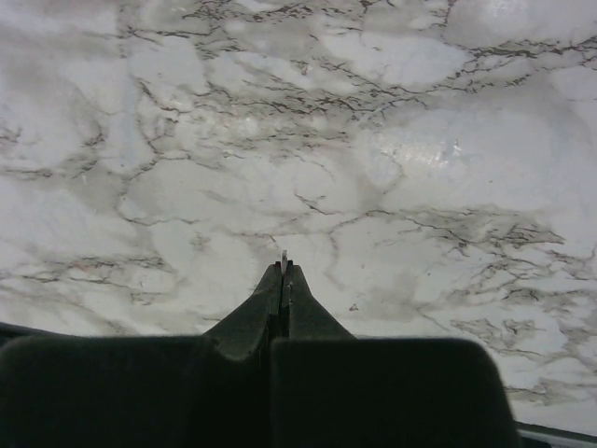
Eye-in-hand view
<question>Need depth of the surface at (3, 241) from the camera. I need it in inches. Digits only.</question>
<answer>11</answer>
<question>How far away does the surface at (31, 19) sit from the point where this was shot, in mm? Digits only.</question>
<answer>194</answer>
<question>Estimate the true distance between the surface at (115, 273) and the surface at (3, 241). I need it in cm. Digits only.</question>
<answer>9</answer>
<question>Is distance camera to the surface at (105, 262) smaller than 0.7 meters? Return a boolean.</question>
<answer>True</answer>
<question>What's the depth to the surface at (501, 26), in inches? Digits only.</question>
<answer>7</answer>
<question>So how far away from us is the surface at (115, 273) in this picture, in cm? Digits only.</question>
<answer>29</answer>
